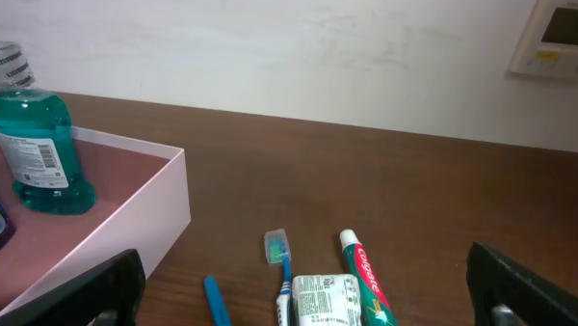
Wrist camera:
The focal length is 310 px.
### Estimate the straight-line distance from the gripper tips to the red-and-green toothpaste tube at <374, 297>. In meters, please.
About 0.201 m.

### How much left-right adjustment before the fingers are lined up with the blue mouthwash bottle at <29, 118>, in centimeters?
Left: 23.7 cm.

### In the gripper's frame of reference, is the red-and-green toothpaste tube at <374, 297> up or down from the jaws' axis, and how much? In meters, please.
Down: 0.149 m.

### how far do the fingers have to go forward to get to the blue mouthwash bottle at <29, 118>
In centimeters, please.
About 19.0 cm.

